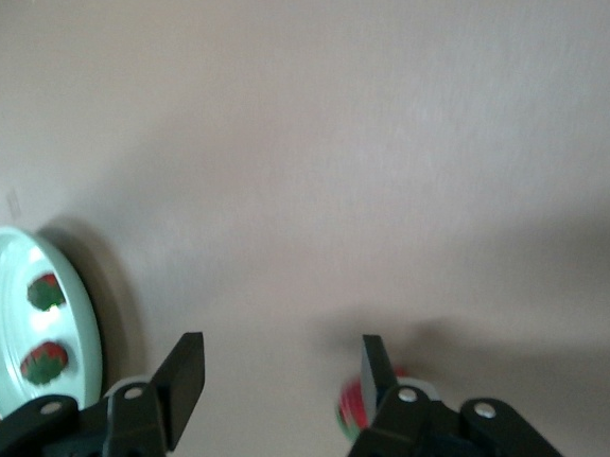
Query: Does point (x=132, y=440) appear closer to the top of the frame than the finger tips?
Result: no
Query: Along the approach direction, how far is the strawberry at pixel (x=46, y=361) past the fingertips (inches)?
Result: 7.4 in
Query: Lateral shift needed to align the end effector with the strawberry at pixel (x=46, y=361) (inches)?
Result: 8.7 in to the left
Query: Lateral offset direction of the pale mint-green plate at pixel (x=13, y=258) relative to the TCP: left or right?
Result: left
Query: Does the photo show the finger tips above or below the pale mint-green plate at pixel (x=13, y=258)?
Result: below
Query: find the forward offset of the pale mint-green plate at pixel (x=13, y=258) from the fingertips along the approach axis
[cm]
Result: 23.7 cm
